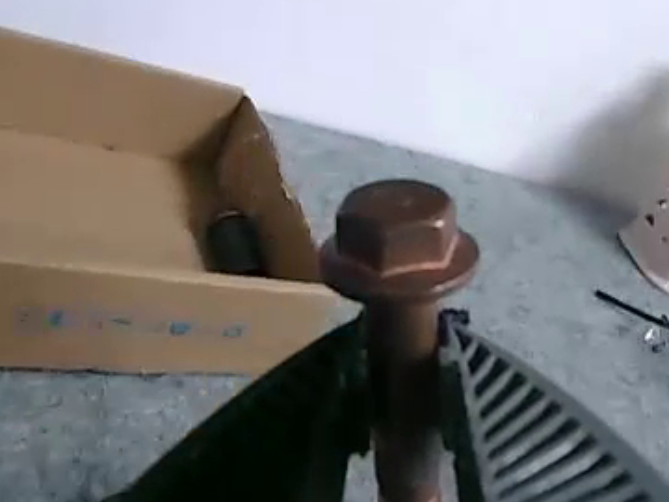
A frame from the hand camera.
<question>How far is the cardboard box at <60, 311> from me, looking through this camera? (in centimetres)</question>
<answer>29.5 centimetres</answer>
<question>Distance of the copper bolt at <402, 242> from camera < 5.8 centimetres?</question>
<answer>nope</answer>
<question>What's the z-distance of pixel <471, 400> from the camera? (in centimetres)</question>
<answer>11.2 centimetres</answer>
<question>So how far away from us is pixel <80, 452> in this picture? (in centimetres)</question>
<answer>30.0 centimetres</answer>
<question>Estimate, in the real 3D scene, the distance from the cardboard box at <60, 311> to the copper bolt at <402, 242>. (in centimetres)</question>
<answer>21.0 centimetres</answer>
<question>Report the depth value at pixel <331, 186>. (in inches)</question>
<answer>20.6 inches</answer>
